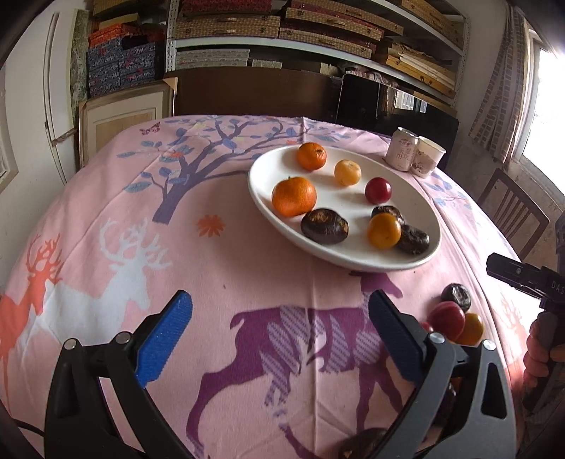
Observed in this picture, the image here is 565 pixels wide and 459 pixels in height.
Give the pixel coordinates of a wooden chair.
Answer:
(511, 211)

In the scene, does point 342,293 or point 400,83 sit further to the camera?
point 400,83

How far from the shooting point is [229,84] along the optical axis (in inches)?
35.64

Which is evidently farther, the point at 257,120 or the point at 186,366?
the point at 257,120

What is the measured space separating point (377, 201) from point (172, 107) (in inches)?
42.21

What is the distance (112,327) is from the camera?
12.4cm

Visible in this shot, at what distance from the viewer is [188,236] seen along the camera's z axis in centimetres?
20.9

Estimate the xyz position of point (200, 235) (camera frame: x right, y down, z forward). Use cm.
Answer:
(-8.1, 0.3, 21.2)

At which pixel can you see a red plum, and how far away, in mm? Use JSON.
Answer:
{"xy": [378, 190], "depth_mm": 269}

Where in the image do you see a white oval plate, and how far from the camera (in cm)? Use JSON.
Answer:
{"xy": [261, 169], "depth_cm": 26.6}

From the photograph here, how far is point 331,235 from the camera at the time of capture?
199 mm

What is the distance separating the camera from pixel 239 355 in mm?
136

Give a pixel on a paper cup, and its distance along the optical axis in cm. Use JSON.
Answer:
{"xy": [427, 155], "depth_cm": 37.9}

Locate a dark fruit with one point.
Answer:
(456,297)

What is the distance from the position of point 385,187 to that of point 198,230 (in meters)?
0.242

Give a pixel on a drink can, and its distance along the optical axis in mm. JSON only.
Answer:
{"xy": [400, 148], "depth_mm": 392}

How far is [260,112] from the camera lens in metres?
1.022

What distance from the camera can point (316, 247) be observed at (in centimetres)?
16.9

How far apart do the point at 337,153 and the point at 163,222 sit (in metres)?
0.290

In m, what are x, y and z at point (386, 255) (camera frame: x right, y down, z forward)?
(0.114, 0.025, 0.213)

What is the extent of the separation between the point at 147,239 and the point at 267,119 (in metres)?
0.455

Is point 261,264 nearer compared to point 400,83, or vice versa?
point 261,264

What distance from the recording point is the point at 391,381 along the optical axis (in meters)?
0.125
